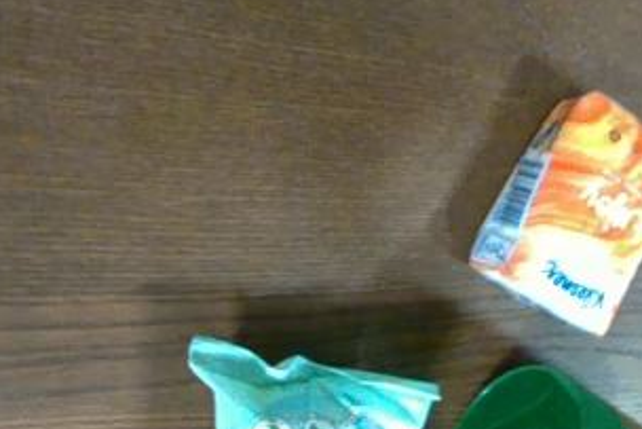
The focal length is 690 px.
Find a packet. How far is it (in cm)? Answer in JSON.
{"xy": [592, 182], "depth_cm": 24.2}
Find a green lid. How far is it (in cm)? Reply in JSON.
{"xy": [533, 404], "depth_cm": 23.8}
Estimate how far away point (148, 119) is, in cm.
21.3
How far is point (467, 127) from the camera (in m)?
0.251
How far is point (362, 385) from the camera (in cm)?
22.1
